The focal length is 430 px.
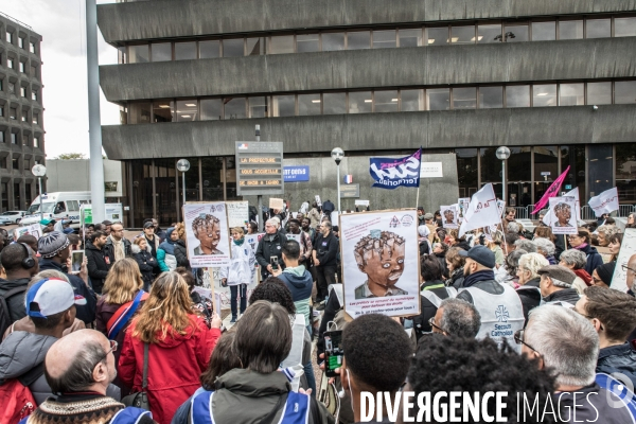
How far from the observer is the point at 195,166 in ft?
91.6

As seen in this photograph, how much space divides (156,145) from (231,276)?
69.3 feet

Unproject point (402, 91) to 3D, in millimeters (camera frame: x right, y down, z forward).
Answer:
(5080, -7253, 26109)

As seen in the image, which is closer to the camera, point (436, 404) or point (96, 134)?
point (436, 404)

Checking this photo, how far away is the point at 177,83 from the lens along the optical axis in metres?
26.8

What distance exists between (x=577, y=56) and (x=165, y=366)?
28.4 m

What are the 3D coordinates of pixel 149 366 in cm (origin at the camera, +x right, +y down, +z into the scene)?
(-129, 118, 332)

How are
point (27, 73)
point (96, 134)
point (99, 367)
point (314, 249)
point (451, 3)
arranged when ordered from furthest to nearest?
point (27, 73) > point (451, 3) > point (96, 134) > point (314, 249) > point (99, 367)

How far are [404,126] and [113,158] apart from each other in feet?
60.4

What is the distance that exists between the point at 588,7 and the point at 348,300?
28096mm

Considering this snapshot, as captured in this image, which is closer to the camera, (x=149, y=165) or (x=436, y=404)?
(x=436, y=404)

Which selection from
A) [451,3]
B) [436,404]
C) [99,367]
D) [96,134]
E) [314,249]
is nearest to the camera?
[436,404]

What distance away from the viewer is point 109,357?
234 centimetres

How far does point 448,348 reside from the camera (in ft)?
5.17

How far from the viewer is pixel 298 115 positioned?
87.4 feet

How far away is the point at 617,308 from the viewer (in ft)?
9.77

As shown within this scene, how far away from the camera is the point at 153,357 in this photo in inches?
131

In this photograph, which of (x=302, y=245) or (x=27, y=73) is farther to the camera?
(x=27, y=73)

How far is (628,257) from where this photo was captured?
204 inches

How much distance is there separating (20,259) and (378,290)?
3.70m

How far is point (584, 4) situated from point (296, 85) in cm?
1687

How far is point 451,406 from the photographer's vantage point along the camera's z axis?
1441mm

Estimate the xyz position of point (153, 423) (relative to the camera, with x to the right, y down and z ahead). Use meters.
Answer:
(-0.81, 1.04, 2.12)
